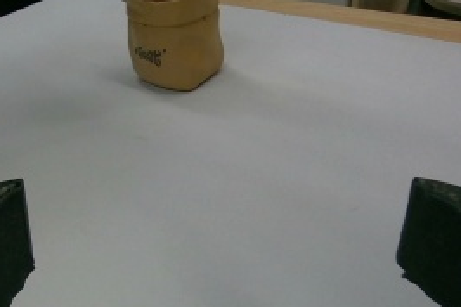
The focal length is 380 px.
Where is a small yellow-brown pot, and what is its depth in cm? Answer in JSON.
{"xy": [175, 47], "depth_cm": 29.8}
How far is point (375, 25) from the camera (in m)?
0.402
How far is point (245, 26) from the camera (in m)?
0.412
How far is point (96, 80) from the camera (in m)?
0.367
